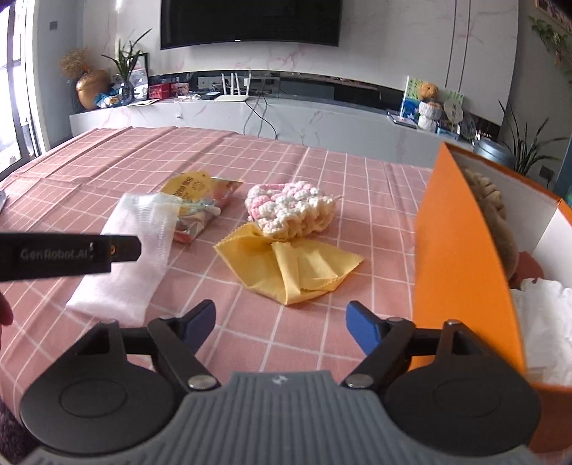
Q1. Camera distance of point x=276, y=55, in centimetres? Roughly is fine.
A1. 135 centimeters

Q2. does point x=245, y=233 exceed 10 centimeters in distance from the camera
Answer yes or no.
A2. yes

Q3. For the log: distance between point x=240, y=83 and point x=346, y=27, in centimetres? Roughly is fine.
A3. 75 centimeters

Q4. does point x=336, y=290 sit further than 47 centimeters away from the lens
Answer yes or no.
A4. no

